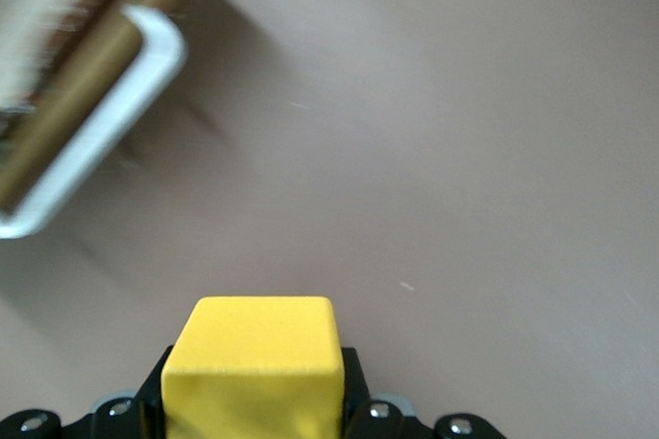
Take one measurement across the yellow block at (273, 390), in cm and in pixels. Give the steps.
Actual size ≈ 4.9 cm
Endpoints: (162, 390), (343, 390)
Size in the image = 343 - 162 = 181 px
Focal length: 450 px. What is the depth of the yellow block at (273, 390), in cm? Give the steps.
Depth = focal length * actual size / size in the image = 450 * 4.9 / 181 = 12.2 cm
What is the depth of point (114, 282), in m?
0.421
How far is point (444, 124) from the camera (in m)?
0.385
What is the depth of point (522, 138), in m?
0.379
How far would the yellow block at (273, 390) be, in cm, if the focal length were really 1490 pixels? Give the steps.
Depth = focal length * actual size / size in the image = 1490 * 4.9 / 181 = 40.3 cm
